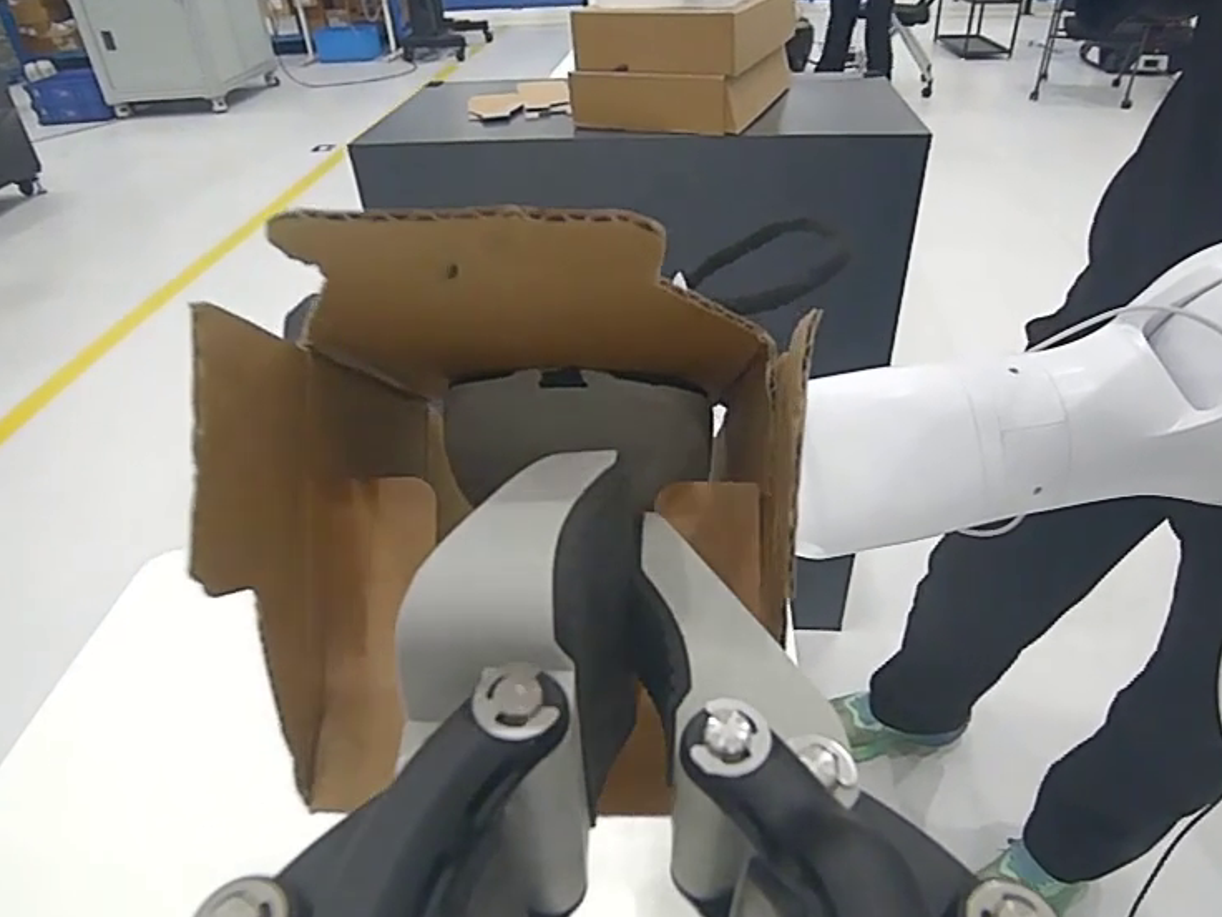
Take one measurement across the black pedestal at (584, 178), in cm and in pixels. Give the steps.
True size ≈ 71.6 cm
Endpoints: (359, 139), (911, 237)
Size in the image = √((911 − 359)² + (237 − 139)²) = 561 px
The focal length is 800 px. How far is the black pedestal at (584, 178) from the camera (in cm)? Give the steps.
Distance from the camera = focal length × true size ÷ size in the image = 800 × 71.6 ÷ 561 = 102.1 cm
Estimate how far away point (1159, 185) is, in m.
0.599
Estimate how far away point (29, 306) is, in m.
2.792
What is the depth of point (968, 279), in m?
2.661
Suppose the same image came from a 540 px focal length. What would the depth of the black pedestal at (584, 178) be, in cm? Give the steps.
Distance from the camera = focal length × true size ÷ size in the image = 540 × 71.6 ÷ 561 = 68.9 cm
